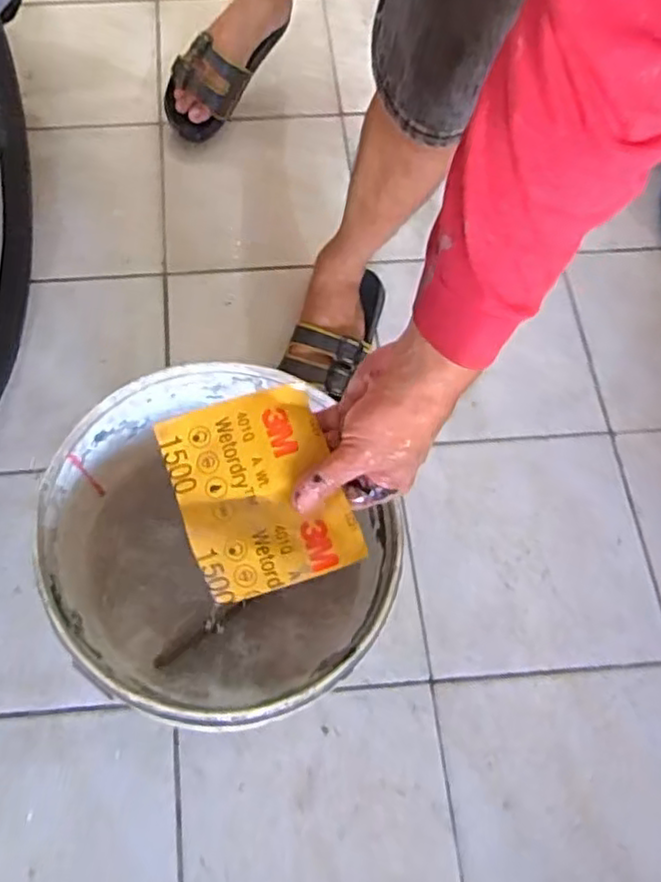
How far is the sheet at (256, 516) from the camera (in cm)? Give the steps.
Edges: (229, 399), (292, 585)
True size ≈ 14.0 cm
Size in the image = √((292 − 229)² + (585 − 399)²) = 196 px
Focal length ≈ 700 px
Distance from the camera = focal length × true size / size in the image = 700 × 14.0 / 196 = 50.0 cm
